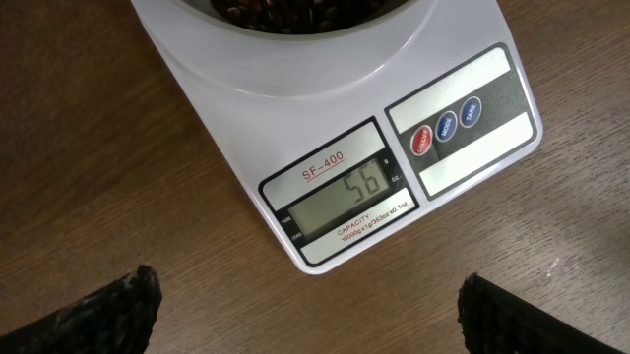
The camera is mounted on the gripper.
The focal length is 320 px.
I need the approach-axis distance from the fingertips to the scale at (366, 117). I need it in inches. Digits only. 3.3
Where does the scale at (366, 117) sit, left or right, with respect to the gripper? right
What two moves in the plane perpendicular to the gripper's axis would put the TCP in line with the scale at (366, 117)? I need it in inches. right by 1.0, up by 1.2
